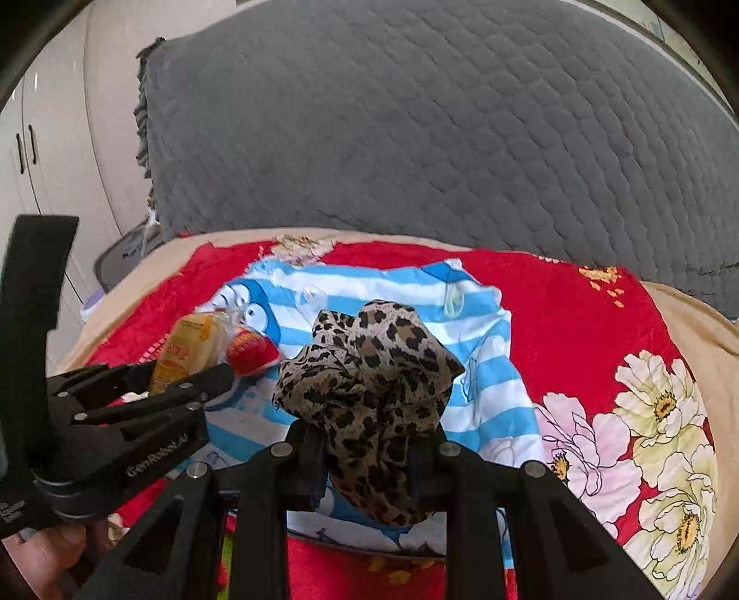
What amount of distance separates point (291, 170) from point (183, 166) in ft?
0.989

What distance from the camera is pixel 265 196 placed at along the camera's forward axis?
50.2 cm

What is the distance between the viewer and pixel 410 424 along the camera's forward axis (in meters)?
0.089

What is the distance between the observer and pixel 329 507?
0.561 feet

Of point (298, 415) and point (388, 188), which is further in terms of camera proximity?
point (388, 188)

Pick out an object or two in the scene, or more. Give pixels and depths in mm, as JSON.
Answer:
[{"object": "bunched leopard-print scrunchie", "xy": [369, 378], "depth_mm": 98}, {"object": "red packet", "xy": [251, 353], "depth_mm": 248}]

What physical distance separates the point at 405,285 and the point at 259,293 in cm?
16.4

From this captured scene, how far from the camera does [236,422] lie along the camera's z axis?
232 mm

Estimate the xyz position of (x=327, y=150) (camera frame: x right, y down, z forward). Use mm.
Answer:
(-71, -303, 429)

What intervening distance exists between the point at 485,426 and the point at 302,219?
481 millimetres

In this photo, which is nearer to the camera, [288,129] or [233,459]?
[233,459]

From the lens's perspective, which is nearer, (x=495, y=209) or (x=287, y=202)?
(x=495, y=209)

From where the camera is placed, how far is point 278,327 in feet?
1.024

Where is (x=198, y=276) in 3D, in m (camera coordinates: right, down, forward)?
(-0.279, -0.077, 0.407)

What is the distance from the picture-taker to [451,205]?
43.8 cm

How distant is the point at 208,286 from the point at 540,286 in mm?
469

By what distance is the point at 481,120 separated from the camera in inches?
13.40

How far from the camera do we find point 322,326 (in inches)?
4.82
